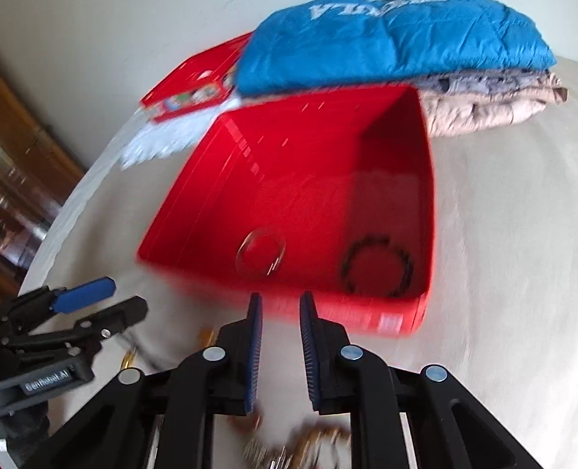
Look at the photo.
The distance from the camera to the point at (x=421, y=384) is 6.3 cm.
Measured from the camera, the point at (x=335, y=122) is 31.3 cm away.
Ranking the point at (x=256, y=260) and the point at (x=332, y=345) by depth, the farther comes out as the point at (x=256, y=260).
